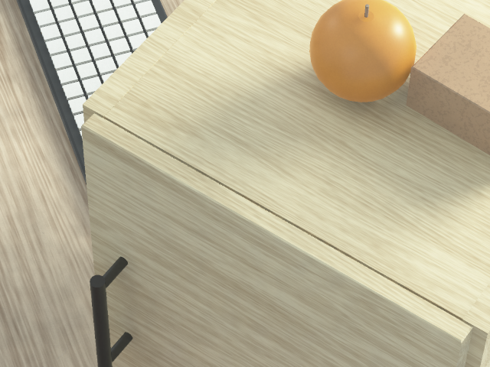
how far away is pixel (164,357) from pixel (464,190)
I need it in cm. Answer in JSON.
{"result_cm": 31}
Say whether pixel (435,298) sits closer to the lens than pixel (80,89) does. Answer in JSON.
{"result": true}
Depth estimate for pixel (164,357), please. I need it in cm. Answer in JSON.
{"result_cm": 137}
